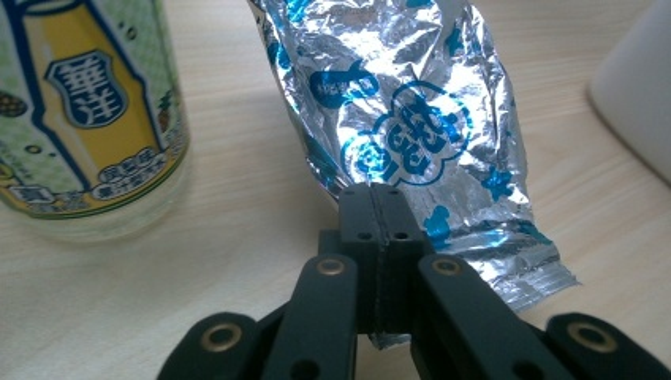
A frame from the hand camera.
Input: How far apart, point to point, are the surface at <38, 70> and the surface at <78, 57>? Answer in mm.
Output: 7
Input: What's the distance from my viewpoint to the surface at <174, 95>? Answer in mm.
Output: 101
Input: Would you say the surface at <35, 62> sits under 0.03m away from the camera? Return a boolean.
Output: false
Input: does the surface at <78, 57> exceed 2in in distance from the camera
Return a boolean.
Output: true
